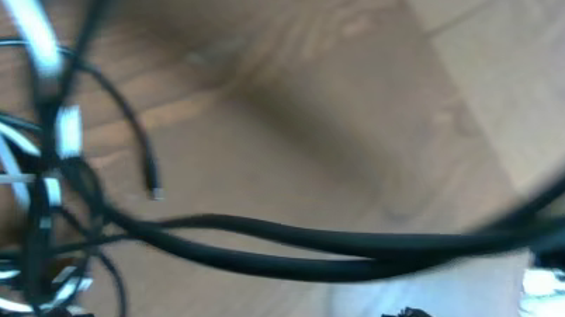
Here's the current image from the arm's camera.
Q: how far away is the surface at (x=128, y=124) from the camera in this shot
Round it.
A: Its depth is about 31 centimeters.
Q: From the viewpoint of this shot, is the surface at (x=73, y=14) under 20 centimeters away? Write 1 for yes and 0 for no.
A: 0
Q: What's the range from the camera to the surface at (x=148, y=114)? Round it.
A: Its depth is about 33 centimeters.
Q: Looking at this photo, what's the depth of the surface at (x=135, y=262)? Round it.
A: 28 centimeters.
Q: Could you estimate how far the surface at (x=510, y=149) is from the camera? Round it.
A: Maybe 82 centimeters.
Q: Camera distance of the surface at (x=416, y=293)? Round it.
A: The depth is 49 centimeters.
